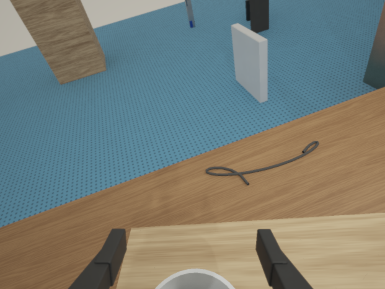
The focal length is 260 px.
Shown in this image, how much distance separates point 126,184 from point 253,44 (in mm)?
1329

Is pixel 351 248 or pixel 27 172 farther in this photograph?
pixel 27 172

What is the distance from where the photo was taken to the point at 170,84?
2.132 m

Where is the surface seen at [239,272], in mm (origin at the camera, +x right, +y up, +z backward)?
(55, -151, -298)

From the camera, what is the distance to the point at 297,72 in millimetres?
1885

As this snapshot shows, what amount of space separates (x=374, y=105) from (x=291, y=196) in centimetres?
26.4

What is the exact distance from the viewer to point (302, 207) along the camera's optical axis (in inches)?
13.60

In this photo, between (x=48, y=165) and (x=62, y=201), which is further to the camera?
(x=48, y=165)

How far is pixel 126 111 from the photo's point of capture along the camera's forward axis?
1.943m

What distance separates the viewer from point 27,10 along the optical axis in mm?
2152

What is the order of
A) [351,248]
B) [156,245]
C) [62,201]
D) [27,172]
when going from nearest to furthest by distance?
[351,248] → [156,245] → [62,201] → [27,172]

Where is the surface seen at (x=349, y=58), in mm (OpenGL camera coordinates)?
(1165, 640, -1889)

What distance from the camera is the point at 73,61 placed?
248.8cm

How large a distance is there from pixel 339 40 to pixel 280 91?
2.897 ft

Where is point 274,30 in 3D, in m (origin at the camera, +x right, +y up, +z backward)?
(0.815, 1.133, -2.548)

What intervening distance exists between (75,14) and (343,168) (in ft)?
8.397

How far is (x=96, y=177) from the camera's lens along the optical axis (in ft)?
4.815

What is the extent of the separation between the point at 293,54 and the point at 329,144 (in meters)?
1.928

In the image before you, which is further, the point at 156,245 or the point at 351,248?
the point at 156,245

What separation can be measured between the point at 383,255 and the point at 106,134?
1701 mm

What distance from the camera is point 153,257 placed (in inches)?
13.12

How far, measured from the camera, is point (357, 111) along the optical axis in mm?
464

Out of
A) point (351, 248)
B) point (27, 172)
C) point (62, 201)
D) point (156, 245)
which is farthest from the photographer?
point (27, 172)
